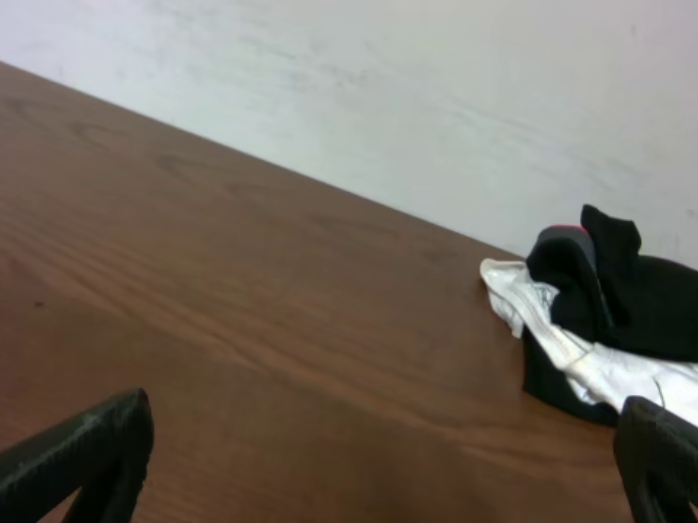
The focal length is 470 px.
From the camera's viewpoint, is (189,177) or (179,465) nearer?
(179,465)

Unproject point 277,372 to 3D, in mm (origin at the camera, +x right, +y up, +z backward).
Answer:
(-49, -77, -332)

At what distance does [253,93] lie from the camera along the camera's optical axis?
601 millimetres

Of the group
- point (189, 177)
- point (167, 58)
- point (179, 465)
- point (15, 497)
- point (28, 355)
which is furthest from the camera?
point (167, 58)

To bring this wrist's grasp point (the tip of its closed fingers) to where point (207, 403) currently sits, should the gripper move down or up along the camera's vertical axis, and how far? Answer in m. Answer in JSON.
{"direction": "down", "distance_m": 0.053}

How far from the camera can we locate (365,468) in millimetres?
285

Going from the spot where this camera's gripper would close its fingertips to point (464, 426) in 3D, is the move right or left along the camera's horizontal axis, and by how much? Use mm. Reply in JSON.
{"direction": "right", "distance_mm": 76}

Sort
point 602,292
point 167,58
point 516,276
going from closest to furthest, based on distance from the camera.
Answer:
1. point 602,292
2. point 516,276
3. point 167,58

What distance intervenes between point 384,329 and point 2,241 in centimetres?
30.2

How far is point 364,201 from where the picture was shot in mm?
620

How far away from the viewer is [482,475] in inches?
11.88

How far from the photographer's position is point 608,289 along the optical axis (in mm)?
394

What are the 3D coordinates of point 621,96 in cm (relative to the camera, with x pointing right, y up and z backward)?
(29.7, 18.0, -48.9)

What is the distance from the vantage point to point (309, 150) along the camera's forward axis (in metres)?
0.617

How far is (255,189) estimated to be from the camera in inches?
22.13

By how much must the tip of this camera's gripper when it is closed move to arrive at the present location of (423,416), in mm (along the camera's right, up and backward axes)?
(47, -75, -237)

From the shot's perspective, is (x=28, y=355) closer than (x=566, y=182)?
Yes

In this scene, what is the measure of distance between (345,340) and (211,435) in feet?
0.430

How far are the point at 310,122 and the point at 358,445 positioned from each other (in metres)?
0.421

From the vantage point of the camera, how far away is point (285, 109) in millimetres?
600

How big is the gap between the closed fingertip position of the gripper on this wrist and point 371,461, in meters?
0.215

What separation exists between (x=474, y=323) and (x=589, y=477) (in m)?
0.166

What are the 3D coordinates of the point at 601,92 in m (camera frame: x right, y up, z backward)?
(0.276, 0.185, -0.492)

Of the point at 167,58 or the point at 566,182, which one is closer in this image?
the point at 566,182

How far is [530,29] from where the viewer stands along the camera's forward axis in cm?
48.3

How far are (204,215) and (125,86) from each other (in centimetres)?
29.3

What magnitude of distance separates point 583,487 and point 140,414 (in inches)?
12.74
